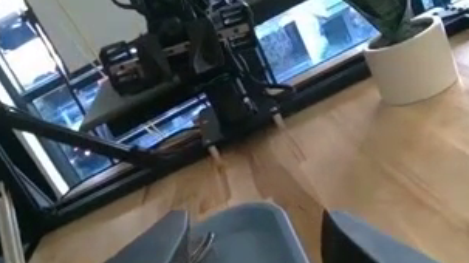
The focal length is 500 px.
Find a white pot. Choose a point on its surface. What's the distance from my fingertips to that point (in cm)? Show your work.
Where the fingertips would meet: pixel (264, 228), depth ≈ 10.9 cm
White pot: pixel (414, 67), depth ≈ 58.1 cm
Ahead = object depth - fingertip depth = 58.1 - 10.9 = 47.2 cm
Right of the fingertips ≈ 21.9 cm
Down from the fingertips ≈ -10.6 cm
Straight-line distance = √(ahead² + right² + down²) = √(47.2² + 21.9² + (-10.6)²) = 53.1 cm
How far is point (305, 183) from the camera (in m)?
0.546
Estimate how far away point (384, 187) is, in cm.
46.6
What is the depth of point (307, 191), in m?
0.530
